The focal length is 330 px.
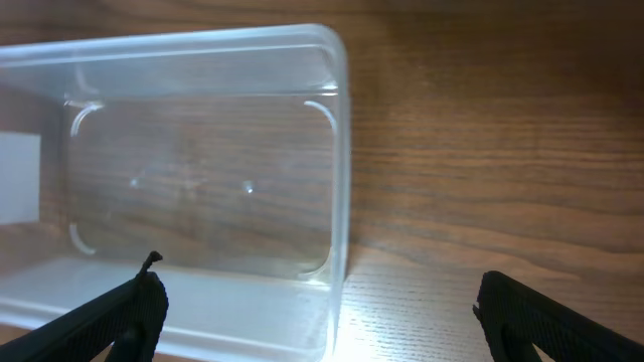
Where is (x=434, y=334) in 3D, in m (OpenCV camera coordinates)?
(0.089, 0.119, 0.250)

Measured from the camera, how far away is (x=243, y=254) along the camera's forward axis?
11.36 inches

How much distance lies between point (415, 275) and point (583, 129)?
6.16 inches

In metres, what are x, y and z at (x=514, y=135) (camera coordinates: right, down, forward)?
(0.141, -0.032, 0.234)

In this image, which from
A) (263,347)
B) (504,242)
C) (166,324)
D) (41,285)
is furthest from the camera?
(41,285)

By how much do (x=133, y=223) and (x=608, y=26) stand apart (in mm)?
415

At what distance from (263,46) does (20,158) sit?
266mm

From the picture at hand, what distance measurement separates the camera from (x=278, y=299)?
0.850 ft

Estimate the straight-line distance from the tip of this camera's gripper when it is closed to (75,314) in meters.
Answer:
0.058

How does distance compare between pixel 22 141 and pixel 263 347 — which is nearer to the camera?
pixel 263 347

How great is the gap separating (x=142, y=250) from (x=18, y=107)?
16.5cm

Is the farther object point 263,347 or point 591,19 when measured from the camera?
point 591,19

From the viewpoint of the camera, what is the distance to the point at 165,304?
0.316 feet

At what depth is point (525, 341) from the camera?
77mm

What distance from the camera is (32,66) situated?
23.4 cm

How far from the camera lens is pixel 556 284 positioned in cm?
22.9

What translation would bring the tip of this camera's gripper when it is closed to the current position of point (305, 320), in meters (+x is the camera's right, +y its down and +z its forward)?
(-0.009, 0.061, 0.128)

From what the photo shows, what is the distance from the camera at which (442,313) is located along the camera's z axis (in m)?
0.248

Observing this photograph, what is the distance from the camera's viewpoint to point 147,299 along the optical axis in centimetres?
8.7

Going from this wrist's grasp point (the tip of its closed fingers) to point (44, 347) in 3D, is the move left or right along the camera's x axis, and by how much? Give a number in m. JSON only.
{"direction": "left", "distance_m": 0.048}

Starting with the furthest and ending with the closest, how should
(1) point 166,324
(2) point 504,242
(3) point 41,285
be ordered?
(3) point 41,285
(2) point 504,242
(1) point 166,324

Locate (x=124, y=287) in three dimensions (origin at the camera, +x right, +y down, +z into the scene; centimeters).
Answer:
(-4.8, 2.7, 8.0)

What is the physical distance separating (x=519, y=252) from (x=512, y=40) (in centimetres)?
15.4

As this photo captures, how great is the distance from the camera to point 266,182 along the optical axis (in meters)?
0.282

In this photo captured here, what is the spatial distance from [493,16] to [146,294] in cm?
27.4

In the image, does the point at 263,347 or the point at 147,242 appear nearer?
the point at 263,347

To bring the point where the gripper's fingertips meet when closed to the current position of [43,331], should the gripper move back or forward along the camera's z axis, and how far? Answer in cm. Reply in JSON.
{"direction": "back", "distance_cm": 3.3}
